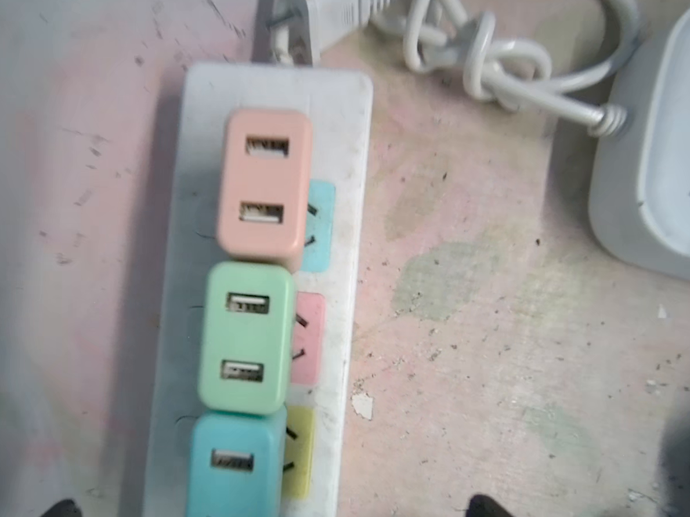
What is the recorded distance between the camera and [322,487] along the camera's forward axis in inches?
5.76

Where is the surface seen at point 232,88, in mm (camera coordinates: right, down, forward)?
(-46, -63, 152)

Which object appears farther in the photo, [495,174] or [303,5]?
[495,174]

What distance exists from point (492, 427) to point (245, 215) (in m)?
0.148

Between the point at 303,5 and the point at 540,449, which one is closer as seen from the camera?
the point at 303,5

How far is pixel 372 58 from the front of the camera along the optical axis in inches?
7.60

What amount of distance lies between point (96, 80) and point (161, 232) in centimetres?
7.7

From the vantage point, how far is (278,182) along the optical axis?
0.359 feet

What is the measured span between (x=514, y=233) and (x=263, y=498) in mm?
152

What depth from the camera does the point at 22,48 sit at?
17.1 cm

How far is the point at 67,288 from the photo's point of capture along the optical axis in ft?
0.544

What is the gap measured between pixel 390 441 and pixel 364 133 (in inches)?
4.99

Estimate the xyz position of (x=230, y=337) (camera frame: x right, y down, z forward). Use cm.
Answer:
(-3.3, 2.2, 10.7)

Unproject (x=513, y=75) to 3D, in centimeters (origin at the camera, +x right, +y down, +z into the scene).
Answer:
(7.3, -7.7, 19.9)

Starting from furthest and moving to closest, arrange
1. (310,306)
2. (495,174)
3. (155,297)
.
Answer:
(495,174) > (155,297) > (310,306)

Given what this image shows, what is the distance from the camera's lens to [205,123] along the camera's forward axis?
149 millimetres

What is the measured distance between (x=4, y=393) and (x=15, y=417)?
0.47 inches

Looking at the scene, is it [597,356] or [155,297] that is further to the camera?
[597,356]

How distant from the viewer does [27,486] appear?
0.157 meters

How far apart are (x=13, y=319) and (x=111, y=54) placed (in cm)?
13.0

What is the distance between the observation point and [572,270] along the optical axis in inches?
7.81

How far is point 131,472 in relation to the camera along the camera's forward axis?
0.164 meters

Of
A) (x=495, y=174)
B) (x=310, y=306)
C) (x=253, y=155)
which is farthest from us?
(x=495, y=174)
